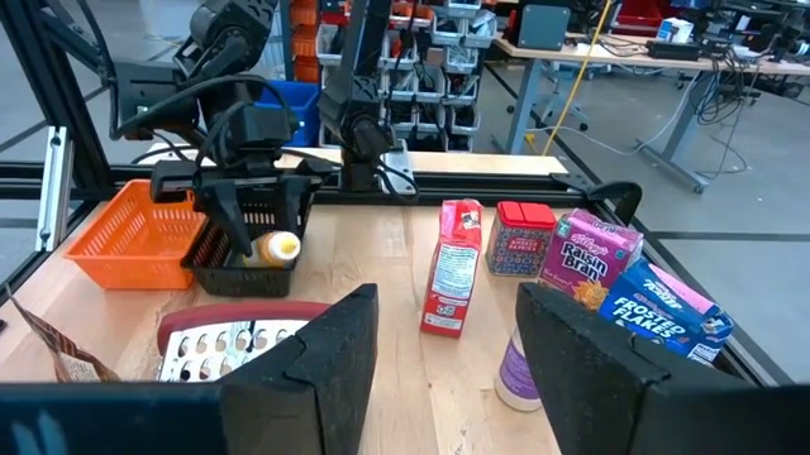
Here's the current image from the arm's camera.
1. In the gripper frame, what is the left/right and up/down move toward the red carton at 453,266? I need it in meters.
0.031 m right, then 0.107 m down.
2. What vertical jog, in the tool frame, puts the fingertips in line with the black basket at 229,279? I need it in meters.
0.143 m down.
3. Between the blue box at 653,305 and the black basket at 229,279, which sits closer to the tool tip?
The blue box.
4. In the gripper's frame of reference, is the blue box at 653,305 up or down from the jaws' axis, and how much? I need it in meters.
0.120 m down.
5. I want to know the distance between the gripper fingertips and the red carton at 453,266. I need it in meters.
0.266 m.
